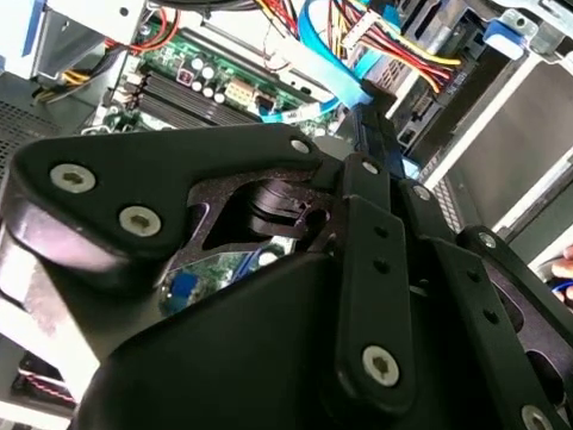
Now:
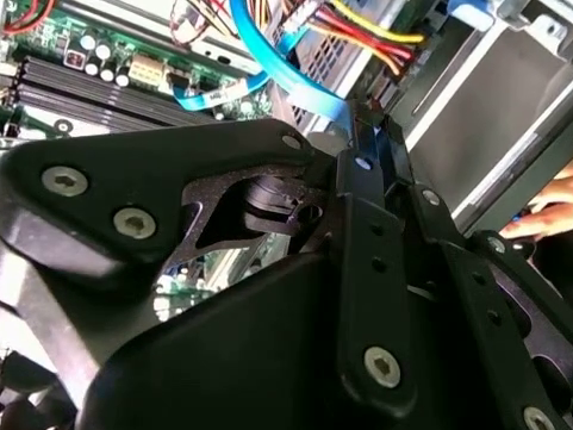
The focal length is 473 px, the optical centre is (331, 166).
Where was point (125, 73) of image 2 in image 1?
[222, 92]
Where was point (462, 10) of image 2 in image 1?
[494, 39]
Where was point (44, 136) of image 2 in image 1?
hidden
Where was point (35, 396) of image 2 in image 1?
hidden
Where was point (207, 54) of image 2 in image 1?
[293, 84]
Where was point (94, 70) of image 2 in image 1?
[199, 87]
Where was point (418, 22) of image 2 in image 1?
[460, 50]
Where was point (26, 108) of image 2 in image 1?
[142, 115]
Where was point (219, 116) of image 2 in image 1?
hidden
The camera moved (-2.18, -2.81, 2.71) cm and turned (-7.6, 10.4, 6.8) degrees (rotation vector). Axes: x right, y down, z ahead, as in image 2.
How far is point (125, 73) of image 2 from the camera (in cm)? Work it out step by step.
Match in image 1: (222, 92)
Lens distortion: small
Without the rotation = (222, 92) rotated by (7.6, -10.4, -6.8) degrees = (109, 39)
Parallax in y = 39 - 73 = -34 px
Pixels from centre = 39 - 166 = -127 px
Depth = (focal length · move down - pixels from centre · move ahead) / parallax = (473 · (-2.81) - (-127) · 2.71) / (-34) = (-1329.13 - (-344.17)) / (-34) = -984.96 / (-34) = 29.0 cm
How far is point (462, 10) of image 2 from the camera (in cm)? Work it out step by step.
Match in image 1: (494, 39)
Lens distortion: small
Without the rotation = (494, 39) rotated by (7.6, -10.4, -6.8) degrees = (388, -38)
Parallax in x = 388 - 462 = -74 px
Pixels from centre = 388 - 331 = 57 px
Depth = (focal length · move right - pixels from centre · move ahead) / parallax = (473 · (-2.18) - 57 · 2.71) / (-74) = (-1031.14 - 154.47) / (-74) = -1185.61 / (-74) = 16.0 cm
